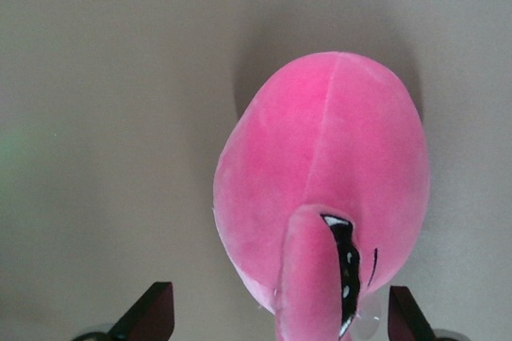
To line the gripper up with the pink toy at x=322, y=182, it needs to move 2 centimetres to the right.
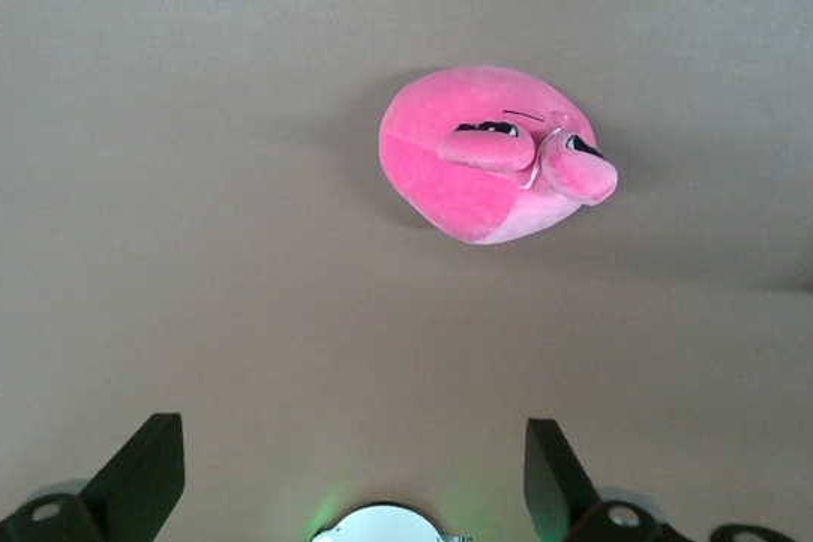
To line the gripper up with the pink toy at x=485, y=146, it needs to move 7 centimetres to the right.
